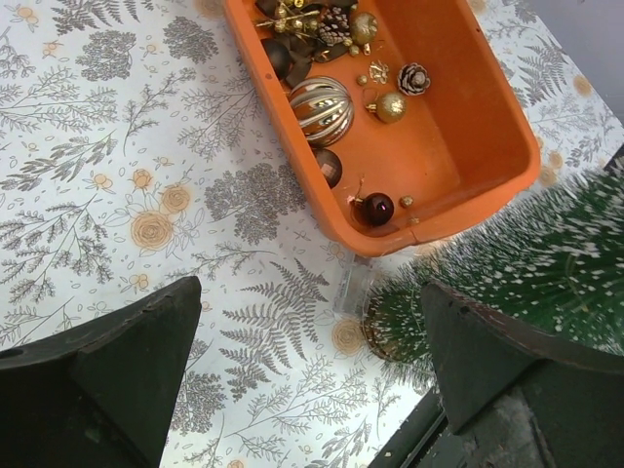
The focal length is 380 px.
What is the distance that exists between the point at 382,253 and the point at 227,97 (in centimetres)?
25.9

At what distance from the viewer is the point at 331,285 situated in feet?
1.415

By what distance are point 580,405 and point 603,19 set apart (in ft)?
2.686

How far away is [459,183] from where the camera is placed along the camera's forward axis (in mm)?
503

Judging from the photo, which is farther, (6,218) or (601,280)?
(6,218)

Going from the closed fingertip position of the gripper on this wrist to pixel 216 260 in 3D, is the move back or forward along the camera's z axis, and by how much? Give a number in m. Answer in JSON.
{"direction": "forward", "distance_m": 0.248}

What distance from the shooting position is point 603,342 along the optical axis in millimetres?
158

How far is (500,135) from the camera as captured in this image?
1.473ft

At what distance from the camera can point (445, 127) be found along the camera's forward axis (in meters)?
0.506

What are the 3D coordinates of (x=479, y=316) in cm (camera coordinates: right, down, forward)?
(4.4, 2.1, 10.1)

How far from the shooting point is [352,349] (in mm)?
423

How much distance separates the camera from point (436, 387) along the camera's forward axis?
447 millimetres

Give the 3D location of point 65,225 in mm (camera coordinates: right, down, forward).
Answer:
(-237, -11, 360)

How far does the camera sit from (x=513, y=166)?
43.8 centimetres

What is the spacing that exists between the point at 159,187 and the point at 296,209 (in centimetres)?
14.9

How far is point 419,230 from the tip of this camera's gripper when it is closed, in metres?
0.229

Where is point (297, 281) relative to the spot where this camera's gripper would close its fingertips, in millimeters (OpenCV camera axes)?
(-15, 29, 271)

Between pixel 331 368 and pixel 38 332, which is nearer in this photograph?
pixel 38 332

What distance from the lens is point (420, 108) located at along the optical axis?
0.515 m

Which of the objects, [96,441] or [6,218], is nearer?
[96,441]

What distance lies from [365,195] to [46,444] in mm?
419

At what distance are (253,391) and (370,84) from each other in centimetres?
40.0

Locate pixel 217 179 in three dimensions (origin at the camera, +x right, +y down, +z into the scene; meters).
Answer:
(-0.105, -0.063, 0.416)

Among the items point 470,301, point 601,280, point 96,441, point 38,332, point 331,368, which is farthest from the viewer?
point 331,368

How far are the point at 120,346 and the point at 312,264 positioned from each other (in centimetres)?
34.5

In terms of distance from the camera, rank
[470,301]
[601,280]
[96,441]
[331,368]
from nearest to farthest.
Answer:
[96,441] < [470,301] < [601,280] < [331,368]

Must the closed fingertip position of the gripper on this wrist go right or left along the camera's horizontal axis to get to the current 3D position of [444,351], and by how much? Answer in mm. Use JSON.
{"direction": "right", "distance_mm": 44}
